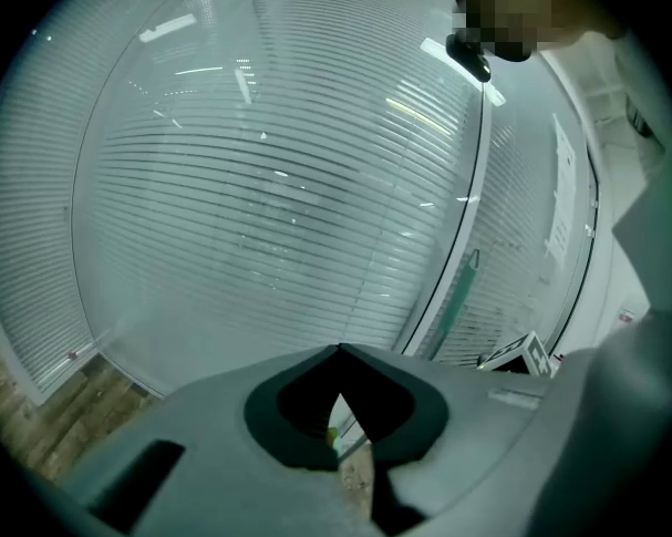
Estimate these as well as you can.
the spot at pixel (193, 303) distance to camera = 12.9 inches.
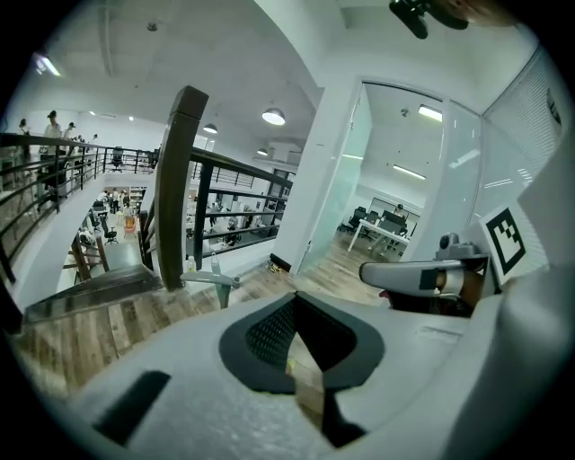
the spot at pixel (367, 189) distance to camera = 189.9 inches.
